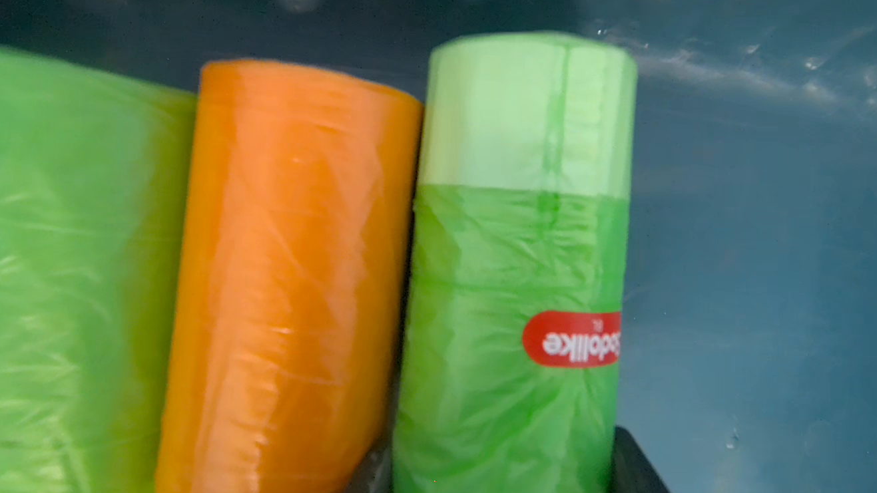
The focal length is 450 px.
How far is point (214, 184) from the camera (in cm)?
8.0
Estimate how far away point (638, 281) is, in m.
0.130
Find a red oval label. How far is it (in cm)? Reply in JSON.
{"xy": [565, 337], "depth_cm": 7.5}
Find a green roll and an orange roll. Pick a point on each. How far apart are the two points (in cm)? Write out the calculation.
Green roll: at (511, 348), depth ~ 7.4 cm
Orange roll: at (303, 165), depth ~ 7.9 cm
Gap across the image ~ 4.6 cm
Depth gap = 7.9 - 7.4 = 0.5 cm
Straight-line distance = sqrt(gap across the image**2 + depth gap**2) = sqrt(4.6**2 + 0.5**2) = 4.6 cm
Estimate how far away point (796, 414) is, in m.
0.140
